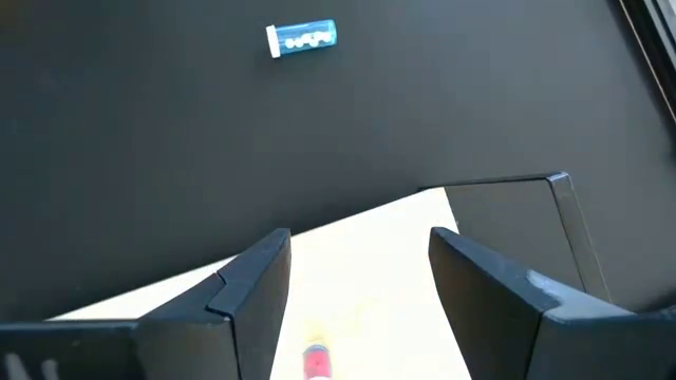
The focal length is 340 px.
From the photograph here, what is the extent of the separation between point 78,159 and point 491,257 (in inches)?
14.05

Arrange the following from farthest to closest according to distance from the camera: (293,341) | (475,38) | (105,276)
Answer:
1. (475,38)
2. (105,276)
3. (293,341)

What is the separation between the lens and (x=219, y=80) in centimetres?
32.4

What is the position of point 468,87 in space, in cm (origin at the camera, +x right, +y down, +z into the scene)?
(13.1, -10.3, 34.4)

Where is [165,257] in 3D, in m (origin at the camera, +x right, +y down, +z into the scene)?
(-0.156, 0.061, 0.312)

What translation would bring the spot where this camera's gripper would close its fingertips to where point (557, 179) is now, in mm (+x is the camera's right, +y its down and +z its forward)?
(92, -23, 50)

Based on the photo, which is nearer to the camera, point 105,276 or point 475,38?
point 105,276

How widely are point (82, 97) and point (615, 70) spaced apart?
0.529 metres

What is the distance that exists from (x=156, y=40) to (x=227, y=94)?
8.3 cm

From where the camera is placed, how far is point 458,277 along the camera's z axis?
8.6 centimetres

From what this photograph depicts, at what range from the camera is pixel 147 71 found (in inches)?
12.55

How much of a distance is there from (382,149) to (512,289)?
273 millimetres

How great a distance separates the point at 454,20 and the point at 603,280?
0.301 meters

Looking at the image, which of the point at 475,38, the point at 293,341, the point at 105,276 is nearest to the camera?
the point at 293,341

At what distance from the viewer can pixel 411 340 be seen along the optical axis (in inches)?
11.07

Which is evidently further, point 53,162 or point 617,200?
point 617,200

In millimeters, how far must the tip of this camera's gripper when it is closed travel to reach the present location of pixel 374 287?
184

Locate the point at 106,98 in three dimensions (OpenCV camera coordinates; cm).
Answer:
(-21.3, -8.4, 31.4)

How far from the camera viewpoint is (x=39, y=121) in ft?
1.012

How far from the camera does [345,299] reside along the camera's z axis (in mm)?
279

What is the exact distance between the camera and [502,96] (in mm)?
346

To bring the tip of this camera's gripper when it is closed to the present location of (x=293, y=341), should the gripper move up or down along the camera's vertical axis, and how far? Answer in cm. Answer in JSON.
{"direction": "down", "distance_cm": 10.2}

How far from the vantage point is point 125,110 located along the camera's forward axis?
31.5cm

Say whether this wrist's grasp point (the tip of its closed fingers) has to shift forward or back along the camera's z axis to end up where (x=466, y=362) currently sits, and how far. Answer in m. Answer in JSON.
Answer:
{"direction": "back", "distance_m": 0.024}

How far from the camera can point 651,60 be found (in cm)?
36.0

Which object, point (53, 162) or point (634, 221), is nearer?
point (53, 162)

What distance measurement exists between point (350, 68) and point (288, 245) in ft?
0.888
